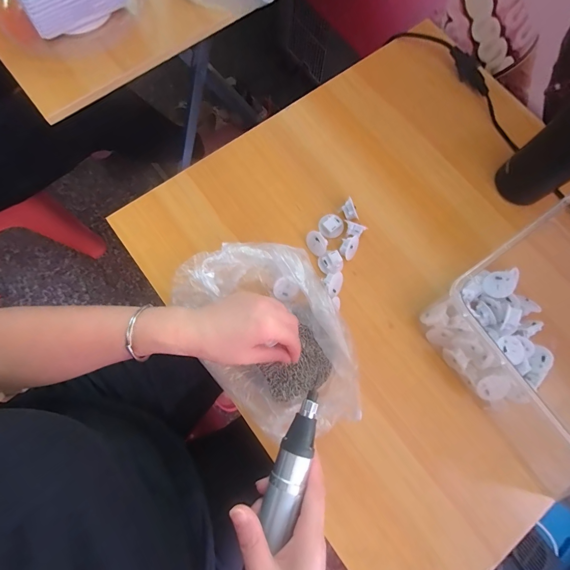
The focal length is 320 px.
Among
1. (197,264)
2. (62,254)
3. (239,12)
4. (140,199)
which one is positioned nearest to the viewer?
(197,264)

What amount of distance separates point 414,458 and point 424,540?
83 mm

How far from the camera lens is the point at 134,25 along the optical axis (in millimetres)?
460

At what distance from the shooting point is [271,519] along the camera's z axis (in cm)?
26.4

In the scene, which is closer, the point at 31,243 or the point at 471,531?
the point at 471,531

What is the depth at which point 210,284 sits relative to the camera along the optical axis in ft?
1.173

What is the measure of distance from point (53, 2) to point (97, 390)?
1.650 ft

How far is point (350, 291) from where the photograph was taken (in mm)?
414

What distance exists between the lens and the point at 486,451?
378mm

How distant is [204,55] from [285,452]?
760 millimetres

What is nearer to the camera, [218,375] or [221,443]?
[218,375]

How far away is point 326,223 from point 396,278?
0.406 feet

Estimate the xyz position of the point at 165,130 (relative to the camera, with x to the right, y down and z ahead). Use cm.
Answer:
(-30.2, -39.0, 80.2)

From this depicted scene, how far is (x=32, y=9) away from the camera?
1.324 feet

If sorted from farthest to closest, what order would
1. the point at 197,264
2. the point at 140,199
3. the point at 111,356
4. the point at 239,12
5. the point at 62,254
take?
the point at 62,254, the point at 239,12, the point at 140,199, the point at 197,264, the point at 111,356

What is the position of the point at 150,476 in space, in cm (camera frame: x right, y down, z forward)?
(-12.2, 17.3, 28.8)

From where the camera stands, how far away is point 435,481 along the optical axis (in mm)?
372

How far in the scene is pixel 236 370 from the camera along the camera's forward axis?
1.152ft

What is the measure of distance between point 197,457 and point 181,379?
0.365 ft

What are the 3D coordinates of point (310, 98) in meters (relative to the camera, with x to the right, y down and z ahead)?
(0.039, -0.285, 0.489)

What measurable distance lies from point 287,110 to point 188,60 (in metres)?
0.339

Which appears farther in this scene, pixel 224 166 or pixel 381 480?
pixel 224 166

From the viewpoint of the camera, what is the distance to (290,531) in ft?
0.848
